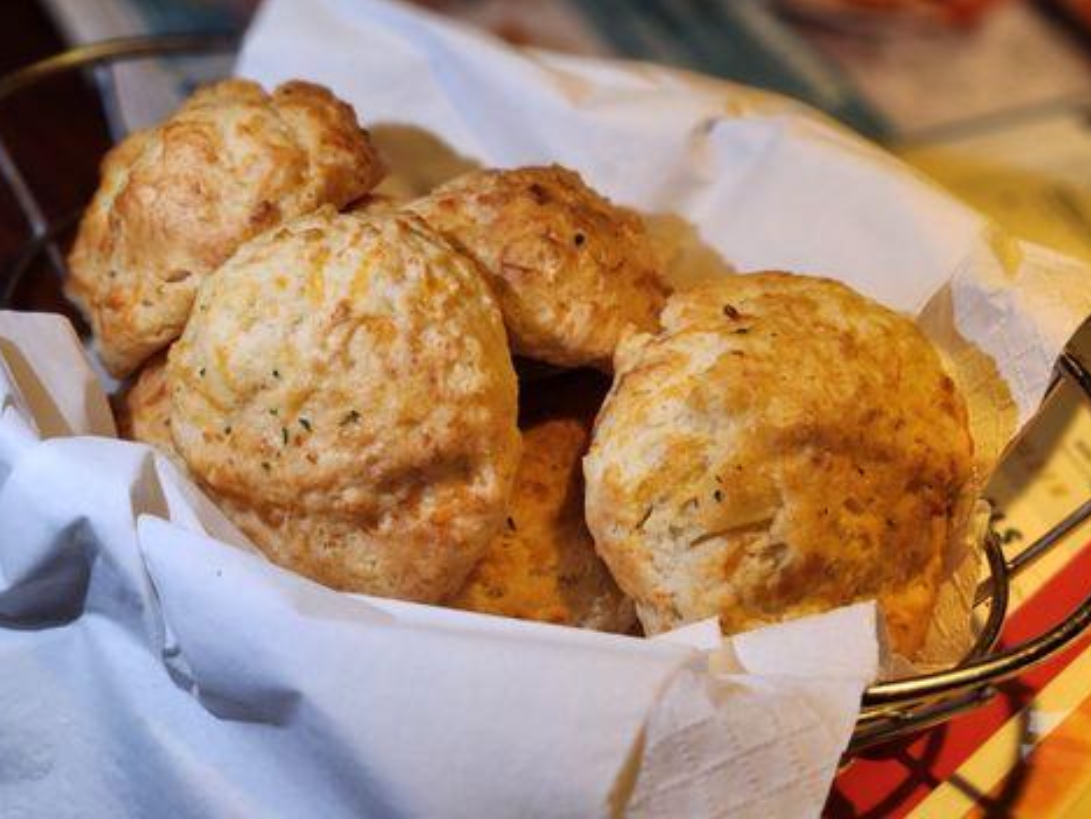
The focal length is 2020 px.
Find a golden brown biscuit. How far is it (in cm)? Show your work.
Location: (350, 402)
Endpoints: (276, 229), (439, 598)
Size in pixels = sqrt((439 - 276)**2 + (598 - 229)**2) = 403 px
True size ~ 7.2 cm
Depth = focal length * true size / size in pixels = 2020 * 7.2 / 403 = 36.1 cm
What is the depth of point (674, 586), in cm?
36.2
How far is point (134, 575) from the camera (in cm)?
34.9
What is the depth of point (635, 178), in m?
0.463
